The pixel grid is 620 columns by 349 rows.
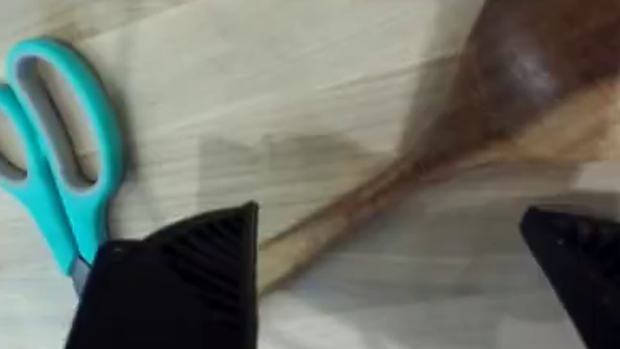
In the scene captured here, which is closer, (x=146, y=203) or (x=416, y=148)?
(x=416, y=148)

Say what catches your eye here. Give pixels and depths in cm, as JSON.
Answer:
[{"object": "scissors", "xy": [42, 158], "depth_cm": 24.6}, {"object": "smooth oval-bowled wooden spoon", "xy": [587, 39], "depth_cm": 18.4}]

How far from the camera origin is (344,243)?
0.236 meters

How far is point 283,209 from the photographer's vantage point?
0.236 m

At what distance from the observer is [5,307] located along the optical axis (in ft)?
0.957

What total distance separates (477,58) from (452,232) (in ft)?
0.219

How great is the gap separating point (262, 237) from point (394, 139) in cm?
6.8

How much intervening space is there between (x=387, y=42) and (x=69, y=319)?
203 mm

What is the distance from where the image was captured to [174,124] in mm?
235

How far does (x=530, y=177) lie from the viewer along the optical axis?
21.1 centimetres

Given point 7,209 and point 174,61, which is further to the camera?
point 7,209

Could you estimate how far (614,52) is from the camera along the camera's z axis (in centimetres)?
18.4

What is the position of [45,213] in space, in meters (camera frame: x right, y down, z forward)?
(-0.118, 0.017, 0.253)

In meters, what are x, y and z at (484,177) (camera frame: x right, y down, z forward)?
(0.062, 0.001, 0.215)

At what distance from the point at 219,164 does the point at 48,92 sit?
8.2 centimetres

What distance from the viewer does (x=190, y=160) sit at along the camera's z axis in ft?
0.783

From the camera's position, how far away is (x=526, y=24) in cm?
18.4
